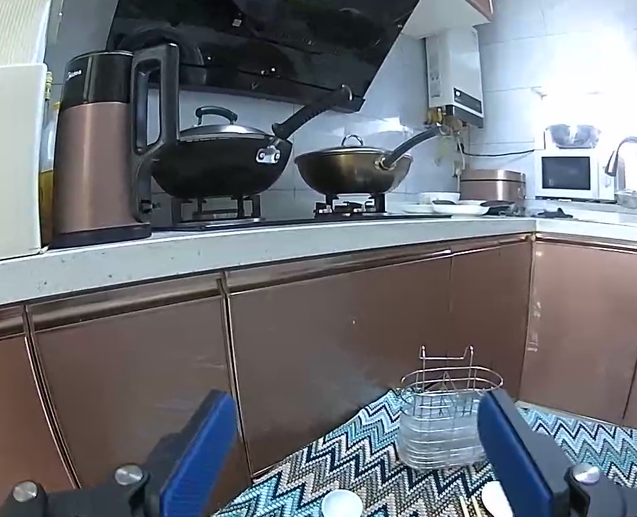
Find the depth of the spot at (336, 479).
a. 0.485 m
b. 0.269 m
a
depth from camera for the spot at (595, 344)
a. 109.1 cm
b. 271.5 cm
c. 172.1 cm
a
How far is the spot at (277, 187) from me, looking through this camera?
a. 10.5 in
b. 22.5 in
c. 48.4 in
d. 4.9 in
c
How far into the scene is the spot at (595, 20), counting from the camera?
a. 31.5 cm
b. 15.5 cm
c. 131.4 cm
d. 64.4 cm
c
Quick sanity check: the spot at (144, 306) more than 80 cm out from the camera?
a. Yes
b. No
b
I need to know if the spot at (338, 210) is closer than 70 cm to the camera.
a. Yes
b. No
b
